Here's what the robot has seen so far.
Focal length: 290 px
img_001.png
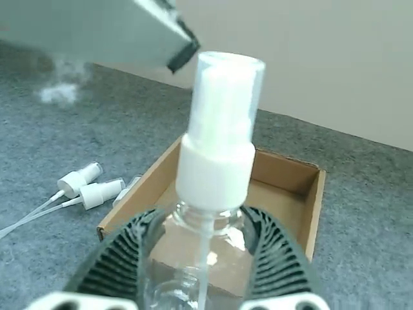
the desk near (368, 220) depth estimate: 297 millimetres
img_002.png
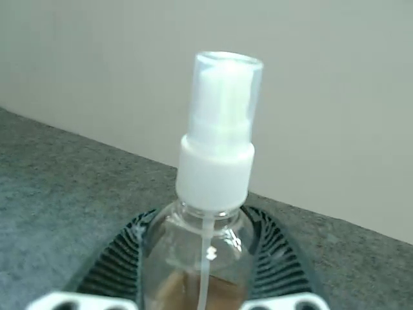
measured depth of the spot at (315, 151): 273 millimetres
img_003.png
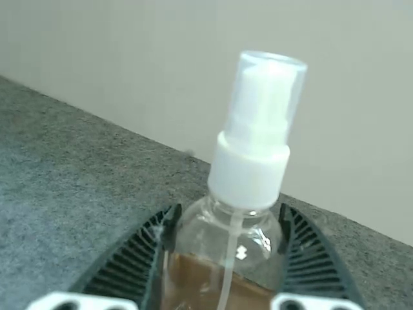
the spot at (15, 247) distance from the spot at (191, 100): 201 millimetres
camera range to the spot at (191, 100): 312 millimetres
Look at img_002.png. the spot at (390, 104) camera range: 235 millimetres
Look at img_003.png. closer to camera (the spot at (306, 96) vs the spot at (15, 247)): the spot at (15, 247)
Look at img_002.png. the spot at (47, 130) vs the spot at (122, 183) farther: the spot at (47, 130)
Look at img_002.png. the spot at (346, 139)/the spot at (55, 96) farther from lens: the spot at (55, 96)
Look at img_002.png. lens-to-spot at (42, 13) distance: 367 millimetres
